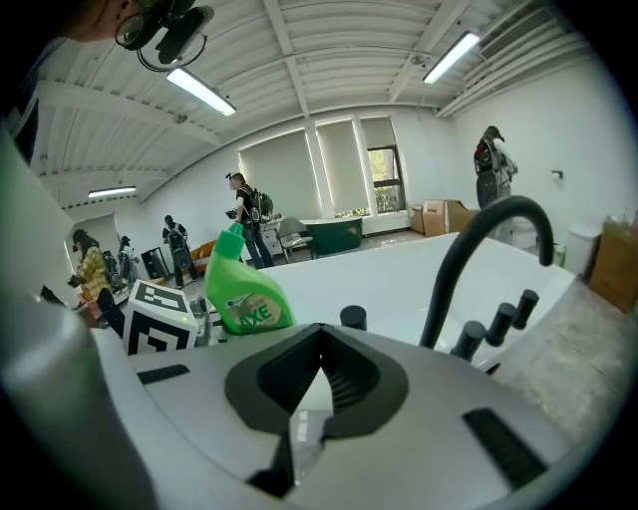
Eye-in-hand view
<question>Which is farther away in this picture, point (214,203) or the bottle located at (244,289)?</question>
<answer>Point (214,203) lies farther out.</answer>
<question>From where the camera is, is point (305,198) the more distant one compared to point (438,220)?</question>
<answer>Yes</answer>
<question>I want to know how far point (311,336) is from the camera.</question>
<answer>Roughly 0.09 metres.</answer>
